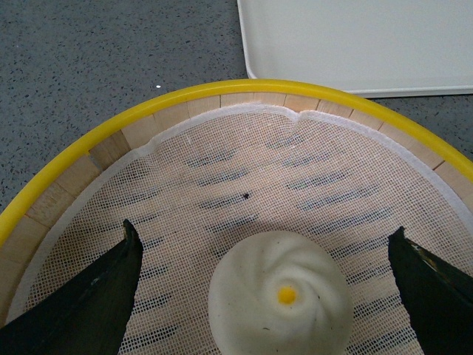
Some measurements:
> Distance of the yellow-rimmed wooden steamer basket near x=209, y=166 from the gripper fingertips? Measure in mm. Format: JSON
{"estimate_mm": 69}
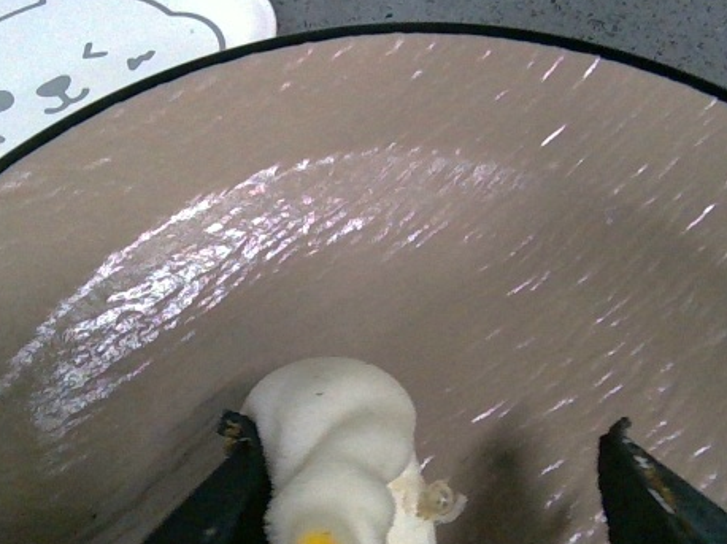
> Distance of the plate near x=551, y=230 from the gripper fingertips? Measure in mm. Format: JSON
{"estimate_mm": 59}
